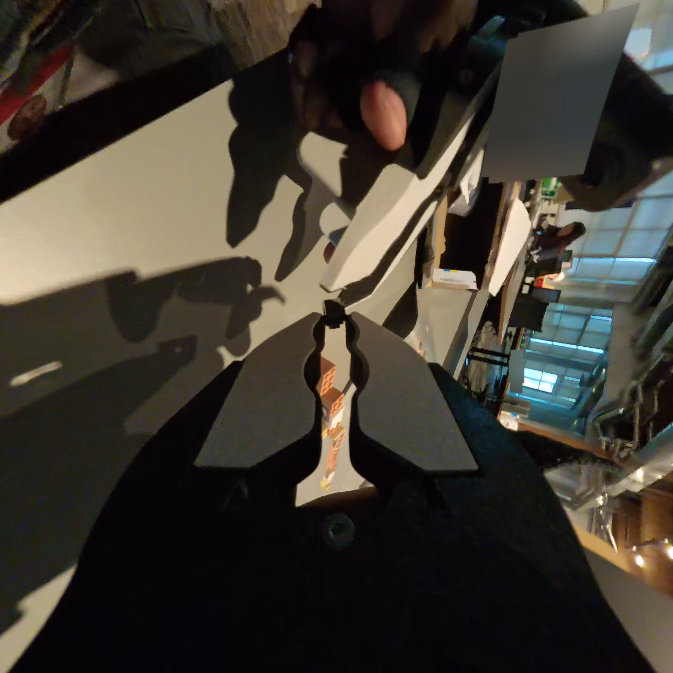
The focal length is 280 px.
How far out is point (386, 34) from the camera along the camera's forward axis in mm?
115

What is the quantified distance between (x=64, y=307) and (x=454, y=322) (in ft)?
2.138

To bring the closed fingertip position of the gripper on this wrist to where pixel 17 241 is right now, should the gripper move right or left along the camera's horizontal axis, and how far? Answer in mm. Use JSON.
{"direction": "left", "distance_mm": 113}

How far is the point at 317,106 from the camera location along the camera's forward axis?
0.138 m

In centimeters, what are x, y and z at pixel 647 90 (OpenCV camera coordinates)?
(13.2, -10.4, 11.9)

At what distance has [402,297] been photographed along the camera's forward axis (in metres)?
0.381

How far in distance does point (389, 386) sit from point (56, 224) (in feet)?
0.450

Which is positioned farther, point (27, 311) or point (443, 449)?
point (27, 311)

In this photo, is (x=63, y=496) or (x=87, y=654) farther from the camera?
(x=63, y=496)

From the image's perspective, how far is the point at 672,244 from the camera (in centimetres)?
481.3

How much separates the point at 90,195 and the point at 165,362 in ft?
0.262

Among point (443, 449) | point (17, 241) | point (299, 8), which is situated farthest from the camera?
point (299, 8)

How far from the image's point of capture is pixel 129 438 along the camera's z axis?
0.143 metres

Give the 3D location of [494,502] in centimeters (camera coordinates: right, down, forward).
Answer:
(3.2, 3.4, 5.8)

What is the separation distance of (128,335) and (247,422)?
0.325 feet

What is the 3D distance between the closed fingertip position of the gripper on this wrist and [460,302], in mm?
586

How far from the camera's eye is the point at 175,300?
0.484 feet

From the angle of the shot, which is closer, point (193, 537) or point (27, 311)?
point (193, 537)

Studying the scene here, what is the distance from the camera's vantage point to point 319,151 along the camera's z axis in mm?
122

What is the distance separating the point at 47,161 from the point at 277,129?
119mm

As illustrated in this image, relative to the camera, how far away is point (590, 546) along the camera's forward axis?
510mm

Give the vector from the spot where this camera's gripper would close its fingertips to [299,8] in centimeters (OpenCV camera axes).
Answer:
(-12.4, -108.0, 79.5)

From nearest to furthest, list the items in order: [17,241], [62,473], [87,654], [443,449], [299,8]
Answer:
1. [87,654]
2. [443,449]
3. [17,241]
4. [62,473]
5. [299,8]

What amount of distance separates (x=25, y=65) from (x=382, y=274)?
16.2 centimetres

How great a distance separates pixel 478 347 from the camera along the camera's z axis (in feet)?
16.310

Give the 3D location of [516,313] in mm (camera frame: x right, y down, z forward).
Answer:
(2031, -255, 3186)

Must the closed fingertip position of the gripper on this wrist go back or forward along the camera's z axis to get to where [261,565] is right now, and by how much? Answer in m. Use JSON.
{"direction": "back", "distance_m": 0.099}
